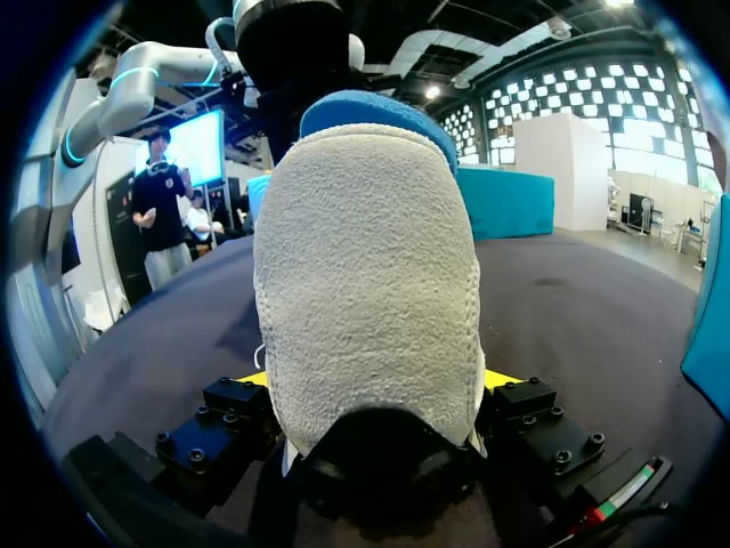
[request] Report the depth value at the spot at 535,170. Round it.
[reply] Approx. 403 centimeters.
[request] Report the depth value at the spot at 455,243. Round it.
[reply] Approx. 6 centimeters.
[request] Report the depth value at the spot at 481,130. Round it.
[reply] Approx. 506 centimeters.
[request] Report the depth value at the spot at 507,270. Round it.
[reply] Approx. 29 centimeters.
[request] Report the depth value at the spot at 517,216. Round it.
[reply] Approx. 43 centimeters.
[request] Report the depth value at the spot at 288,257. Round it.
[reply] Approx. 6 centimeters.
